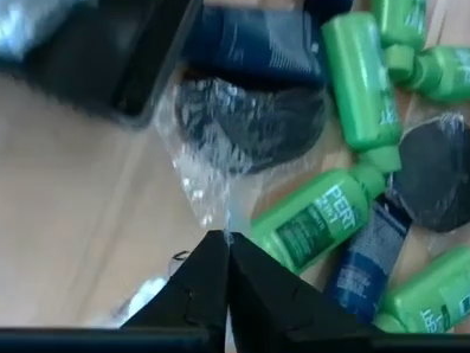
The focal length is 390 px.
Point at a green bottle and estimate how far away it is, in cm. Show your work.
Position in the image: (313, 220)
Endpoints: (302, 186), (342, 242)
Size in pixels = sqrt((342 - 302)^2 + (242 - 186)^2) = 69 px
Actual size: about 3.7 cm
Depth = focal length * actual size / size in pixels = 390 * 3.7 / 69 = 20.9 cm
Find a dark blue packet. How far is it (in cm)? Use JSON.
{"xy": [358, 281], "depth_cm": 20.8}
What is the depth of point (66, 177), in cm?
18.5
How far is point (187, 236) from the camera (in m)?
0.202
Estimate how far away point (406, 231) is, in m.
0.245
